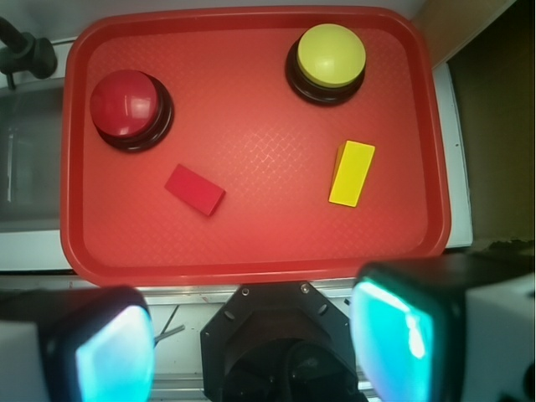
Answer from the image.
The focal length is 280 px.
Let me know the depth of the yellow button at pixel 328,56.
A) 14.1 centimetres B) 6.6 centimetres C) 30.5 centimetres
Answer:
C)
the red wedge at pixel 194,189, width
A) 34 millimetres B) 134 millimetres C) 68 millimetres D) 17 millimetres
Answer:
A)
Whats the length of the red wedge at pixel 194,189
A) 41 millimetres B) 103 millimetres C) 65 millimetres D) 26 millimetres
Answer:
C)
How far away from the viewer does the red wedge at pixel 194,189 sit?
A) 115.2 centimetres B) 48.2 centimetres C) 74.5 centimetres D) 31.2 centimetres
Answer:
D)
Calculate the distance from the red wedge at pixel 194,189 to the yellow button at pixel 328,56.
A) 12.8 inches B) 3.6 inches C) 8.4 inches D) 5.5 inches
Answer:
C)
